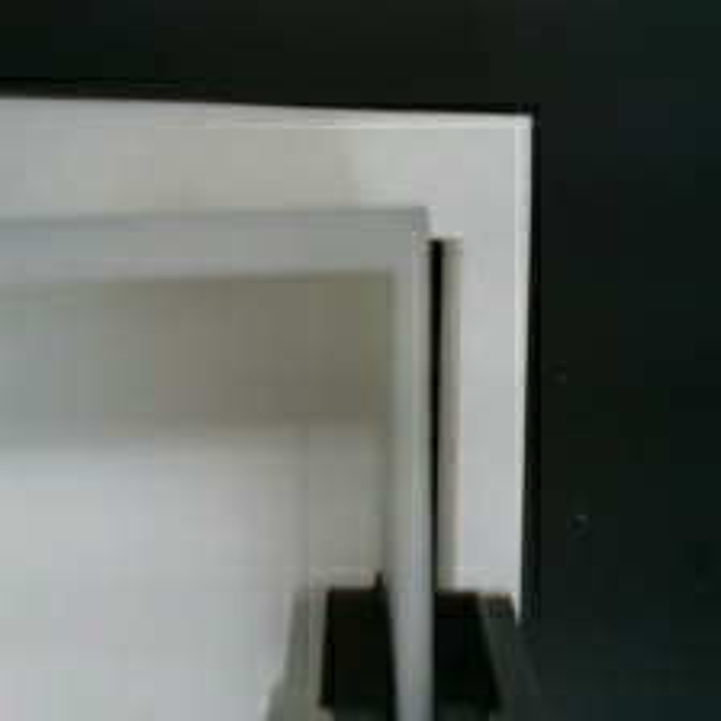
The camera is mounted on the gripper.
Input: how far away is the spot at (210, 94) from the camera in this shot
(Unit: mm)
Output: 172
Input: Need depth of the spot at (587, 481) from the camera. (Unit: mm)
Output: 187
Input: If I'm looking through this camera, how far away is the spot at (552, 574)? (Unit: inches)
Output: 7.4
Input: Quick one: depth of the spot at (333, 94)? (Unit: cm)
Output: 17.4
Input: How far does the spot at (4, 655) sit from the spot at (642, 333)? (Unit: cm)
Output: 19.5
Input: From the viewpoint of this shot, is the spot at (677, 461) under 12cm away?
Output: Nope.
